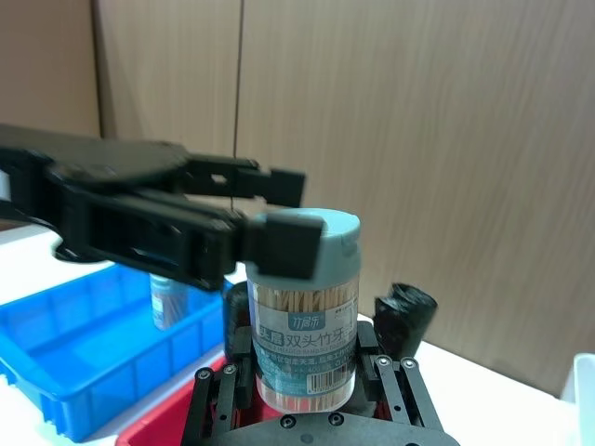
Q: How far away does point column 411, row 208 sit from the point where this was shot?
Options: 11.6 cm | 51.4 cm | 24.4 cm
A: 51.4 cm
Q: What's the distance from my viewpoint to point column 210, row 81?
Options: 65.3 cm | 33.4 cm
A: 65.3 cm
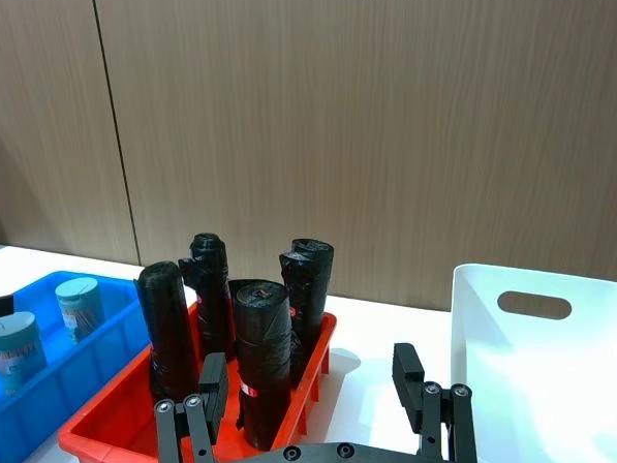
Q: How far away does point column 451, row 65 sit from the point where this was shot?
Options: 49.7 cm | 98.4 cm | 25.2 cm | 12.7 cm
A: 49.7 cm
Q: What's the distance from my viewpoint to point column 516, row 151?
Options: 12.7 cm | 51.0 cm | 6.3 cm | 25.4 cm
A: 51.0 cm
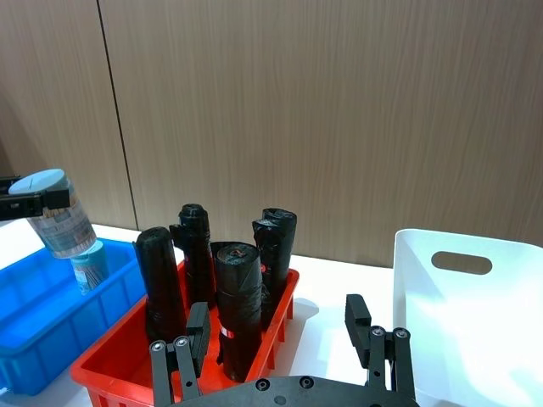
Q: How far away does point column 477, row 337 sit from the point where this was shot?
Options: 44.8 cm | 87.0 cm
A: 44.8 cm
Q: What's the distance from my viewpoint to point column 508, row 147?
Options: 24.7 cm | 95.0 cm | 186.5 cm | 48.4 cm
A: 48.4 cm
